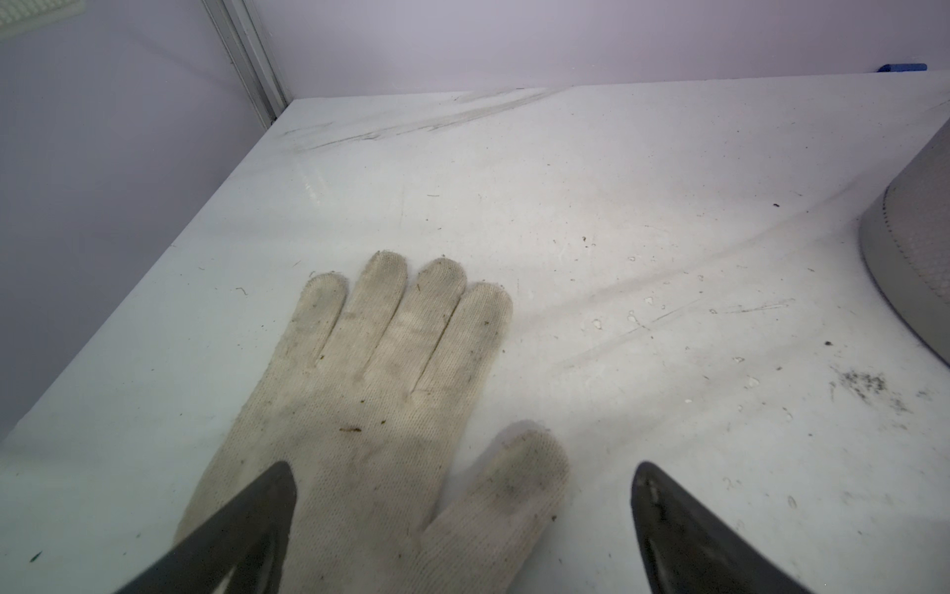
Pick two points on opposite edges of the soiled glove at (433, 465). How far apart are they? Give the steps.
Actual size ≈ 14.4 cm
Opposite edges: (264, 374), (545, 526)
Size in the image = sqrt((545 - 264)^2 + (526 - 374)^2) = 319 px
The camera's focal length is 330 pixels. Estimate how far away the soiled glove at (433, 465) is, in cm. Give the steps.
Depth = focal length * actual size / size in the image = 330 * 14.4 / 319 = 14.9 cm
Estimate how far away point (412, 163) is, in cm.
28.7
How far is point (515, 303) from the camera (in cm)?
18.9
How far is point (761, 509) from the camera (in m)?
0.124
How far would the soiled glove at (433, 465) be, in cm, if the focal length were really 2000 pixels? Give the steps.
Depth = focal length * actual size / size in the image = 2000 * 14.4 / 319 = 90.3 cm
